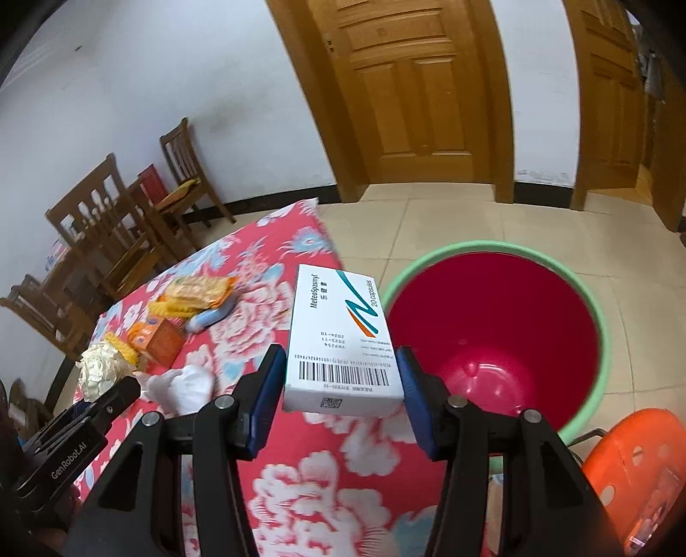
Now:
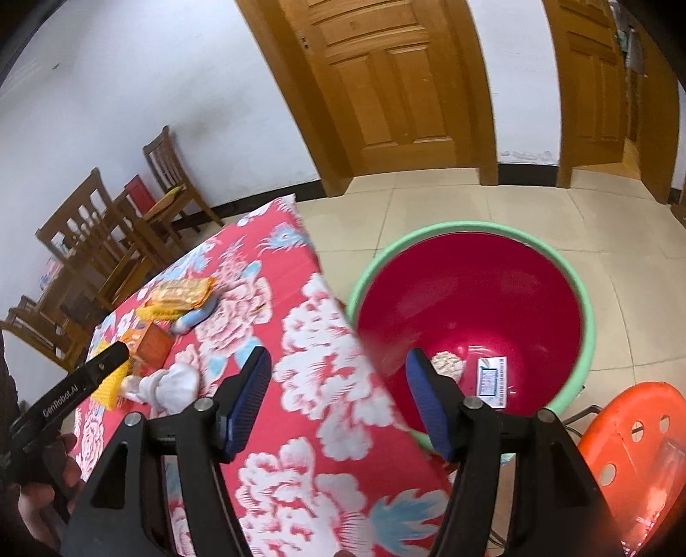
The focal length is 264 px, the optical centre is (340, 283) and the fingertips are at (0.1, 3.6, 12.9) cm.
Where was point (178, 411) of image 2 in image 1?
[195, 411]
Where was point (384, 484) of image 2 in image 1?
[409, 500]
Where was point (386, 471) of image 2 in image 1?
[411, 487]
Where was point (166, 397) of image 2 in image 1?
[177, 399]
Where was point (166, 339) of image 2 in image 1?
[177, 337]
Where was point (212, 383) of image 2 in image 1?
[228, 388]
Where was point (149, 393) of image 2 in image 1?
[159, 393]
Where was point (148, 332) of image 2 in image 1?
[160, 328]
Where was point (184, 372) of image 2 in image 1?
[197, 375]
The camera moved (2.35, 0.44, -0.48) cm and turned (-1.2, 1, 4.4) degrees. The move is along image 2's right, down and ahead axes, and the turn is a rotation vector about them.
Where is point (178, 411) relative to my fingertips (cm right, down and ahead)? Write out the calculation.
In image 1: (195, 411)
Lens distortion: too large to triangulate
Depth by eye ≈ 18.9 cm
Right of the camera ≈ -15.0 cm
Down from the camera ≈ 11.8 cm
Offset = (right, down, depth) - fingertips = (-15.0, 11.8, 18.9) - (0.1, 3.6, 12.9) = (-15.1, 8.2, 6.0) cm
Would the fingertips close on that exact spot? no
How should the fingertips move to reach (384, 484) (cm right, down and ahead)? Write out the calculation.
In image 1: (409, 500)
Lens distortion: too large to triangulate
Depth by eye ≈ 12.9 cm
Right of the camera ≈ 2.8 cm
Down from the camera ≈ 12.7 cm
Offset = (right, down, depth) - fingertips = (2.8, 12.7, 12.9) - (0.1, 3.6, 12.9) = (2.7, 9.1, 0.0) cm
Would the fingertips close on that exact spot? no
